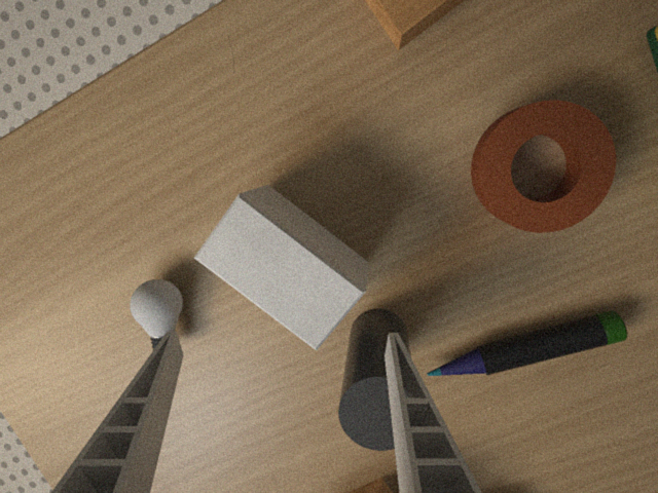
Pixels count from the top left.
Compared with the block at (x=286, y=264), is the bulb at (x=156, y=308) closer to the camera?
=> no
How far is the cylinder at (x=369, y=380) from me, looking through this camera? Use a full sentence.
=> The image puts the cylinder at (x=369, y=380) at a depth of 0.179 metres.
Say the depth of the marker at (x=539, y=345). Use a full sentence.
=> Judging by eye, the marker at (x=539, y=345) is 0.234 metres from the camera.
